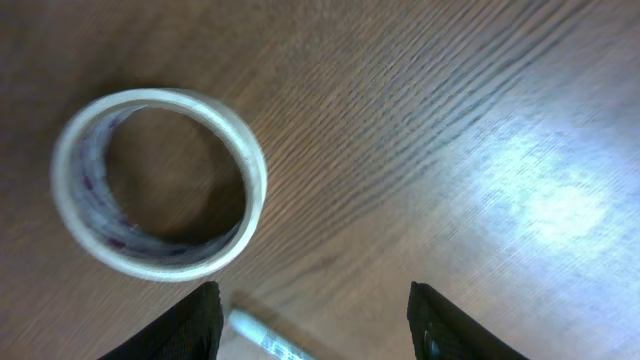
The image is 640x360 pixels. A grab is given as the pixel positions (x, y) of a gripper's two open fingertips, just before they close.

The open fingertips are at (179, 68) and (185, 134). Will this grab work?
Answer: Yes

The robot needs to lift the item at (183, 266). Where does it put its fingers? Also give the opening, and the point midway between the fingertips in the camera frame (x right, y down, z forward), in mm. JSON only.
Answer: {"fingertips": [[85, 87], [137, 141]], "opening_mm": 32, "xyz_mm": [-96, -30, 151]}

